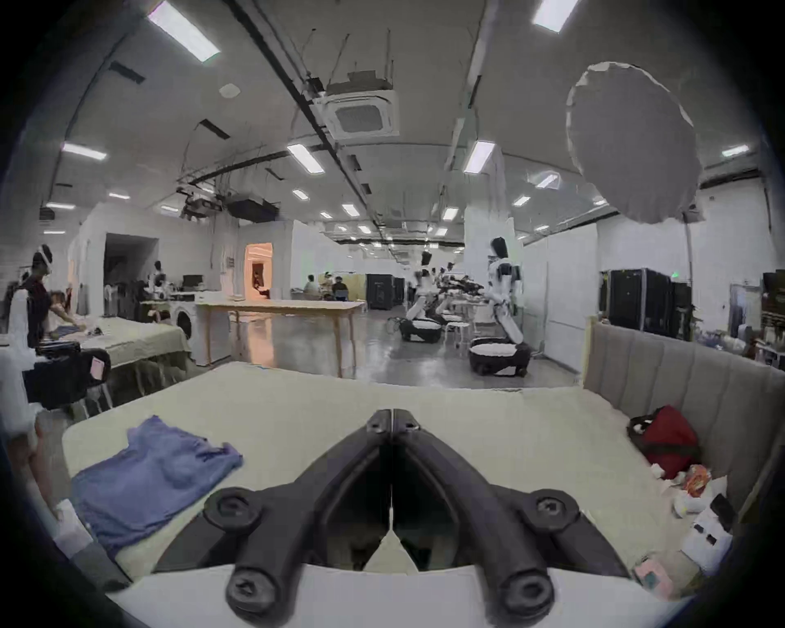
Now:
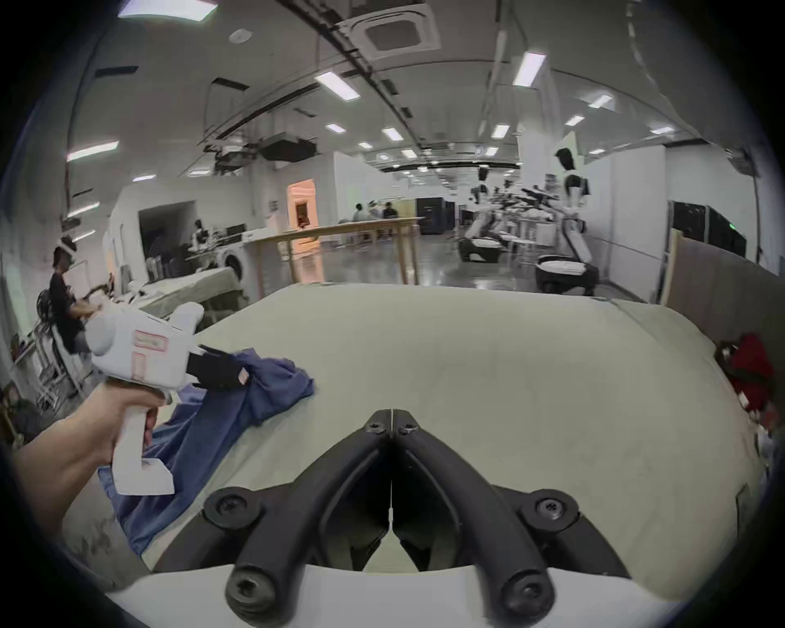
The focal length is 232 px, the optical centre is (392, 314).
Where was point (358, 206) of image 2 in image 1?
[310, 277]
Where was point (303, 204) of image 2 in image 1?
[260, 264]
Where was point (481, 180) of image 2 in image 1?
[424, 264]
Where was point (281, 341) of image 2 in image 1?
[218, 422]
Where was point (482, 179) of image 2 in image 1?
[425, 264]
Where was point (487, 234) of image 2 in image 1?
[429, 314]
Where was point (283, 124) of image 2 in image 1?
[252, 184]
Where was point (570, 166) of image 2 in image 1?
[504, 254]
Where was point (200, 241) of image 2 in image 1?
[156, 283]
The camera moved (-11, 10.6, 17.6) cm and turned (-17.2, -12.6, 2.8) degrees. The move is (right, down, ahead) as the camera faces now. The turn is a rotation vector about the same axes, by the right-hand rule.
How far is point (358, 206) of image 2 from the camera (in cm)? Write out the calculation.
Same point in image 1: (310, 277)
Lens distortion: too large to triangulate
Depth: about 592.1 cm
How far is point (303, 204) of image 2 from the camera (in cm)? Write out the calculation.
Same point in image 1: (260, 264)
Lens distortion: too large to triangulate
Depth: about 687.5 cm
